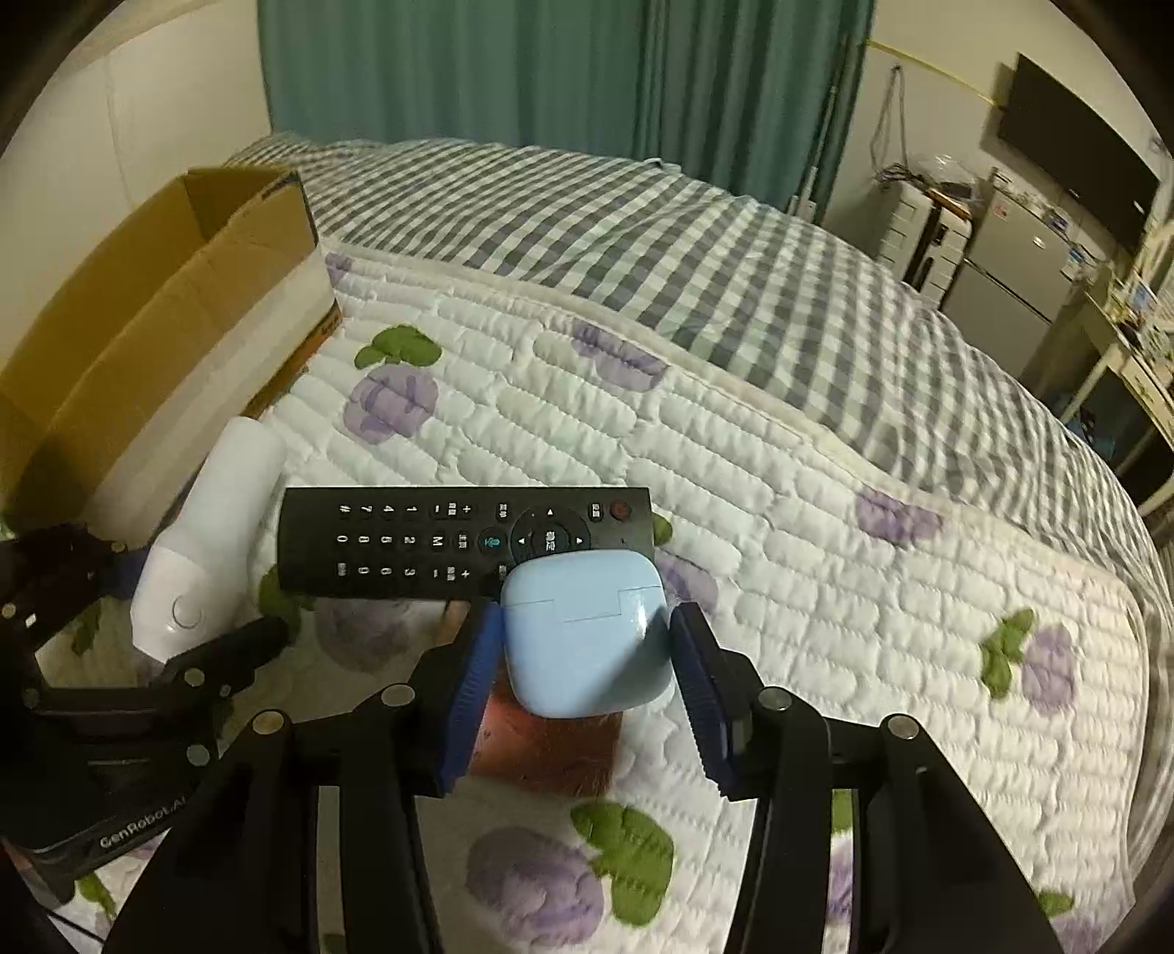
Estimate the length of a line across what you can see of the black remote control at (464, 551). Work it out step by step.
Physical span ~ 4.1 cm
Edges: (464, 486), (465, 599)
Span in pixels = sqrt((465 - 464)**2 + (599 - 486)**2) = 113 px
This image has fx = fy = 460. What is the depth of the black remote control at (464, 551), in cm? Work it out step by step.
Depth = focal length * physical span / span in pixels = 460 * 4.1 / 113 = 16.7 cm
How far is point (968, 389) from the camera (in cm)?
20.2
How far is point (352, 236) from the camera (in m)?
0.271
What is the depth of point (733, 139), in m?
1.418
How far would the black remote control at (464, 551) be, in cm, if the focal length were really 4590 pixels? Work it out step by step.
Depth = focal length * physical span / span in pixels = 4590 * 4.1 / 113 = 166.5 cm
